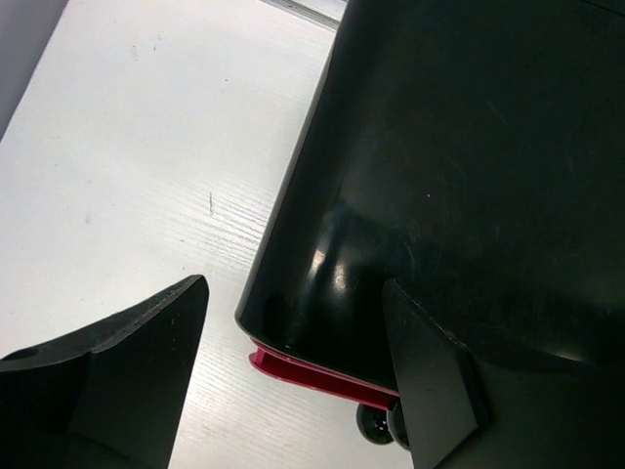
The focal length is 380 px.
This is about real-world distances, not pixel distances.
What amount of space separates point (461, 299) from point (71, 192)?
0.33 meters

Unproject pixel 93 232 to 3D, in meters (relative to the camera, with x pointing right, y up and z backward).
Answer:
(-0.189, 0.008, -0.333)

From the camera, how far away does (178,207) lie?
0.34 metres

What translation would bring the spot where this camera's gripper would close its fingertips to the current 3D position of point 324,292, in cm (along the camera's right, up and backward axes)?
(1.2, -0.4, -0.1)

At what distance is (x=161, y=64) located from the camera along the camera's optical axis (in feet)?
1.13

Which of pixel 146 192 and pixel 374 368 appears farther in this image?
pixel 146 192

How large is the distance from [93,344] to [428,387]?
3.05 inches

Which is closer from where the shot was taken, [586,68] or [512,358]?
[512,358]

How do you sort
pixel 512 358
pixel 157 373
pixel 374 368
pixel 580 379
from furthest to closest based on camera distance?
pixel 374 368, pixel 157 373, pixel 512 358, pixel 580 379

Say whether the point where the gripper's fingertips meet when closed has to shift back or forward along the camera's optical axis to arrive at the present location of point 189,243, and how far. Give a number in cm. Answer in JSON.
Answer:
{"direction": "forward", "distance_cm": 18.5}

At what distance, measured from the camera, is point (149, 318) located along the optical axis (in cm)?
9.8

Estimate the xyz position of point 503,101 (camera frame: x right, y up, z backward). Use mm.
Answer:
(80, 57, -155)

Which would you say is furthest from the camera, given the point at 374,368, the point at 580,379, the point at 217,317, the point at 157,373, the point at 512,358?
the point at 217,317

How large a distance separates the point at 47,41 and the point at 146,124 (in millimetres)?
125

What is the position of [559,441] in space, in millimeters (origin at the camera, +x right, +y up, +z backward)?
(34, -27, -51)

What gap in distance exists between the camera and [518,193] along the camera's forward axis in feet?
0.51

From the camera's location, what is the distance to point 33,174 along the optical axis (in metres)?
0.34

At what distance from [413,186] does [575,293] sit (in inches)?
3.12

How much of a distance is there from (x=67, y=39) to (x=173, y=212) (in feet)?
0.62

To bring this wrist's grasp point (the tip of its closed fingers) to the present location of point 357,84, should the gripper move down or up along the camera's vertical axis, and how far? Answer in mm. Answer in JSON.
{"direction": "up", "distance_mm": 82}

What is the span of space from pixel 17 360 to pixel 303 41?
0.35m

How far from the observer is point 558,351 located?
5.99 inches

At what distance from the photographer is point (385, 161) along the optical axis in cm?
15.4

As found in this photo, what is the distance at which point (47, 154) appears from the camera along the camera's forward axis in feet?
1.10

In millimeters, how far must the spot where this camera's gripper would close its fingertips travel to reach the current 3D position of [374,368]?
46

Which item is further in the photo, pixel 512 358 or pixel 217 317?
pixel 217 317

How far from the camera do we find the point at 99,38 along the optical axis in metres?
0.34
